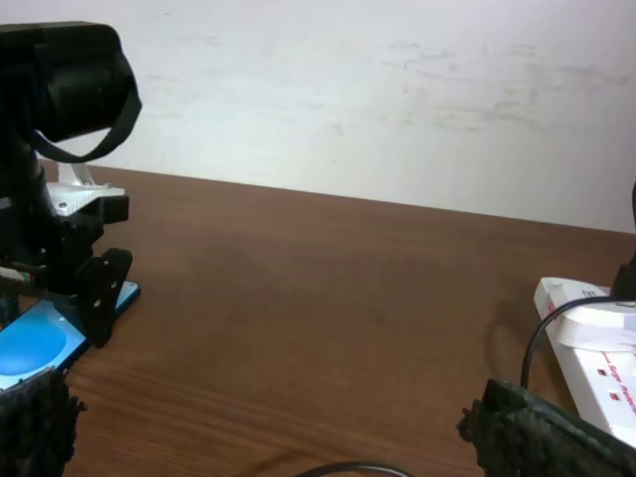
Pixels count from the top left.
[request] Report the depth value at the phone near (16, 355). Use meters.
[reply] about 0.303 meters
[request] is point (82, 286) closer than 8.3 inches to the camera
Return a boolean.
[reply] false
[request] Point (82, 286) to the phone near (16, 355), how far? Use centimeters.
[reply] about 9.5 centimeters
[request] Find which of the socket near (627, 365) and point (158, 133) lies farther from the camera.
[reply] point (158, 133)
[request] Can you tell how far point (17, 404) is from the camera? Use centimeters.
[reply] about 7.2 centimeters
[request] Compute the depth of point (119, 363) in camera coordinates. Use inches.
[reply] about 12.5 inches
